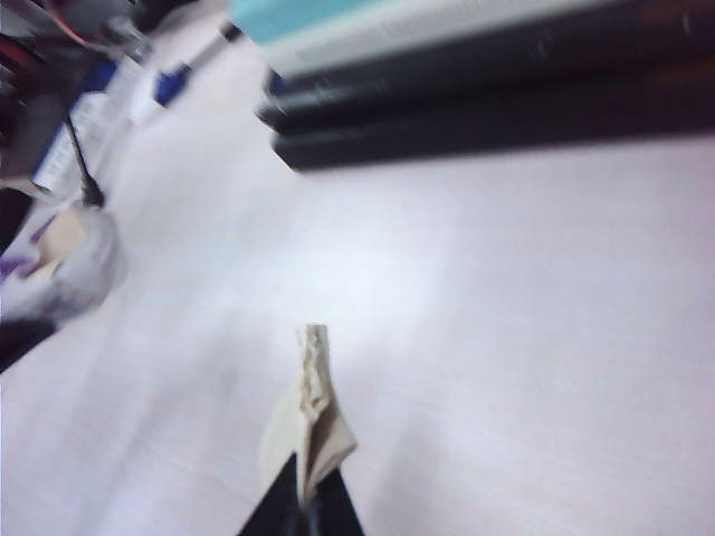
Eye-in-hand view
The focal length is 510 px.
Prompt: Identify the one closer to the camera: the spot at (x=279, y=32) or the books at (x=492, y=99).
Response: The books at (x=492, y=99) is nearer.

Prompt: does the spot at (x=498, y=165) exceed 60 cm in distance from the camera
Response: No

